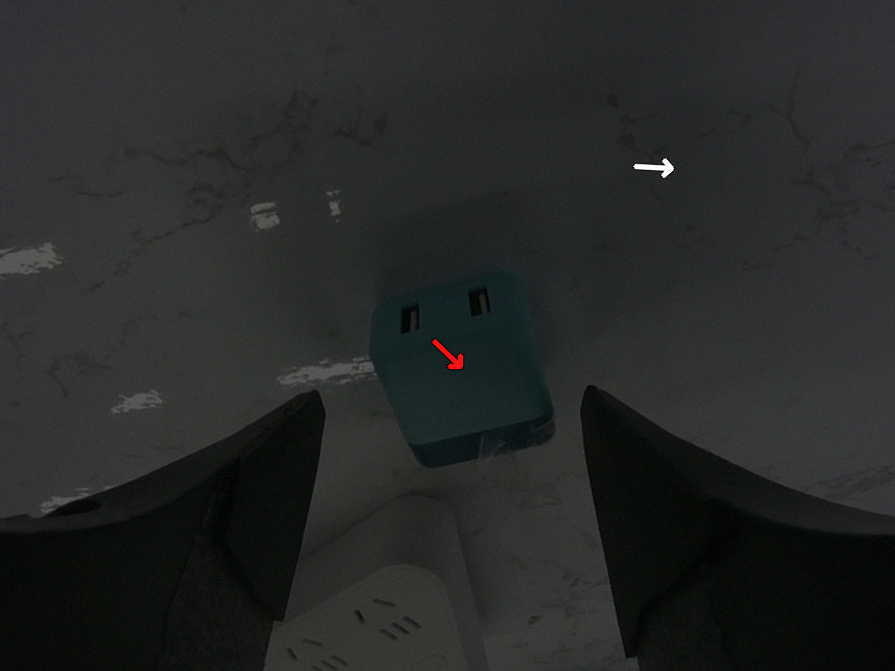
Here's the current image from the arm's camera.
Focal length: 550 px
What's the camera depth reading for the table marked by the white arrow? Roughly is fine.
about 13 cm
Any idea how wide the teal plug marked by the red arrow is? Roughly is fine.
about 4 cm
